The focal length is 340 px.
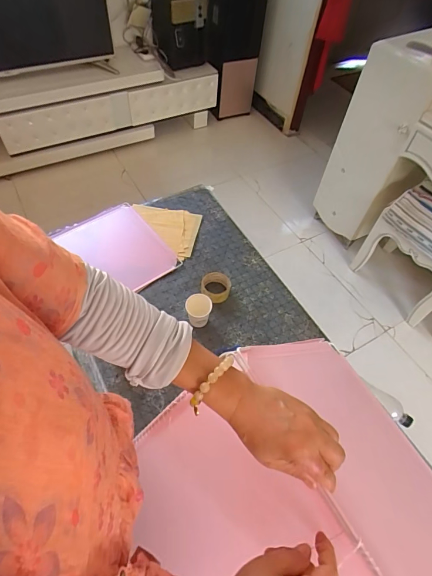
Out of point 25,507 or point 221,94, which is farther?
point 221,94

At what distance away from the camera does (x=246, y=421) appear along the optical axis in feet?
1.140

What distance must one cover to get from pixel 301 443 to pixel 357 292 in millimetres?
1533

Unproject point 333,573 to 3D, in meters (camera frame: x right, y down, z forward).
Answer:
(0.105, 0.257, 0.309)

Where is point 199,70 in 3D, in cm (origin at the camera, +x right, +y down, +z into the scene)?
(-10.9, -142.1, 224.8)

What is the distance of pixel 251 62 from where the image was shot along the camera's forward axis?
2.479m

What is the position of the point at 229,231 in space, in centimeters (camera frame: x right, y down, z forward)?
(4.8, -20.3, 124.4)

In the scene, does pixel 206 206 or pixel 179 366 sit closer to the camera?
pixel 179 366

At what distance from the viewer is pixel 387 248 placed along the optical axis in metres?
1.874

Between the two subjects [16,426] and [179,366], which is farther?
[179,366]

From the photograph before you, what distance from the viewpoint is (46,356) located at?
20.4 cm

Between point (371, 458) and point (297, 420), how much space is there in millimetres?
251

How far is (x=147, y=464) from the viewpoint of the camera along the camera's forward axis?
1.657 ft

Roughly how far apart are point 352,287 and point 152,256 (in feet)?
3.540

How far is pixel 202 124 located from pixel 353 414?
2534 millimetres

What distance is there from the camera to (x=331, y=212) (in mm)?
1822

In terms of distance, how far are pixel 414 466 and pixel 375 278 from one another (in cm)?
152.1

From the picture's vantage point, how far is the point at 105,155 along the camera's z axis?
7.051 feet

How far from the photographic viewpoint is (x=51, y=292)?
276 mm

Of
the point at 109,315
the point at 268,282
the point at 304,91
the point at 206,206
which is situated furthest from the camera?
the point at 304,91

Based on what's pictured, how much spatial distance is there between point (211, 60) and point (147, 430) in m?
2.552

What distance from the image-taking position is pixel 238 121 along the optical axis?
8.754 ft

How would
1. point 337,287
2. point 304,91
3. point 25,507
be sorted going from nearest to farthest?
point 25,507 → point 337,287 → point 304,91
